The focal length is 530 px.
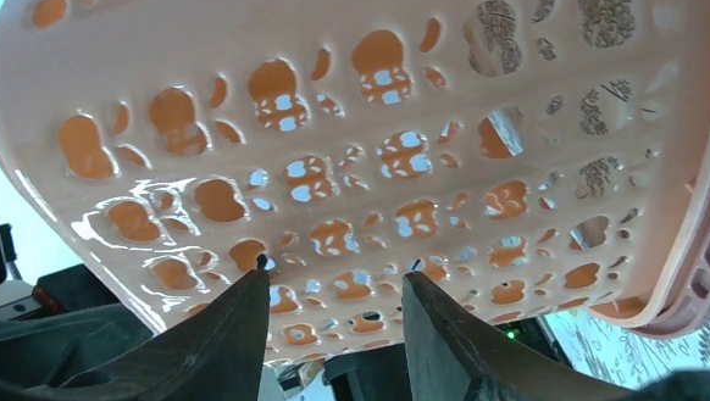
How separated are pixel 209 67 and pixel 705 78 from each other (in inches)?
4.38

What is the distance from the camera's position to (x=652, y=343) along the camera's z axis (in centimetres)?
21.0

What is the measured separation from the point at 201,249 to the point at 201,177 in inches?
0.91

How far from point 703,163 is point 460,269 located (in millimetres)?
69

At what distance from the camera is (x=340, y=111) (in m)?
0.120

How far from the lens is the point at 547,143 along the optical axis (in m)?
0.130

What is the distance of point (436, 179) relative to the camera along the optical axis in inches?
5.36

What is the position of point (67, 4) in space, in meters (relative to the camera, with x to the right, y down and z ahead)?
(-0.063, -0.043, 0.113)

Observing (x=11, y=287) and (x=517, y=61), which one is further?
(x=11, y=287)

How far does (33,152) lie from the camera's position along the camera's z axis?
4.64 inches

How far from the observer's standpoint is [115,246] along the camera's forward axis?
0.134m

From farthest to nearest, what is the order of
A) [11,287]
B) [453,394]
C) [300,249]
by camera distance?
[11,287], [300,249], [453,394]

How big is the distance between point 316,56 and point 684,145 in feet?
0.313

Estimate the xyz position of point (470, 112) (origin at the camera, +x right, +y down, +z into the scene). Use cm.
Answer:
(2.6, -2.0, 12.3)

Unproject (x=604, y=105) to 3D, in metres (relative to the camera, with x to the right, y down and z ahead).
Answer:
(0.058, -0.022, 0.125)

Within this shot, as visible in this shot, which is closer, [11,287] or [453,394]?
[453,394]

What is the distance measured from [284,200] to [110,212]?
43 mm

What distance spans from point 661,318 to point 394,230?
104 mm

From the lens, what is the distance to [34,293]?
0.283 metres

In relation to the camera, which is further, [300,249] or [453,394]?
[300,249]

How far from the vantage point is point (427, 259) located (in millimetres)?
153

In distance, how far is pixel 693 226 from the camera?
14.7 cm

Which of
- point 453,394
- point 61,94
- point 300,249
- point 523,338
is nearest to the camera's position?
point 453,394
